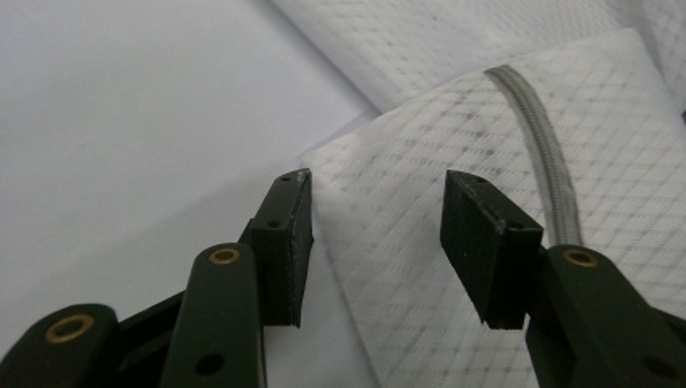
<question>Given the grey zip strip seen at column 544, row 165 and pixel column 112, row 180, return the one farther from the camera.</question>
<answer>The grey zip strip seen at column 544, row 165 is more distant.</answer>
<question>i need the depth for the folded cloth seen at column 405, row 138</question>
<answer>13.2 cm from the camera.</answer>
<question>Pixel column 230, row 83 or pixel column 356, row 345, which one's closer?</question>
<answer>I'd say pixel column 356, row 345.</answer>
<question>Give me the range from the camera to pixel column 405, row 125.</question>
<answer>The depth is 13.4 cm.</answer>
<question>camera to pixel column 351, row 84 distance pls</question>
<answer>Around 13.8 cm.</answer>
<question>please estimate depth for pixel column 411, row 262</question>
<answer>I'd estimate 11.3 cm.</answer>
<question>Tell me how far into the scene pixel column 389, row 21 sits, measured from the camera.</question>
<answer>It's about 15.6 cm away.</answer>
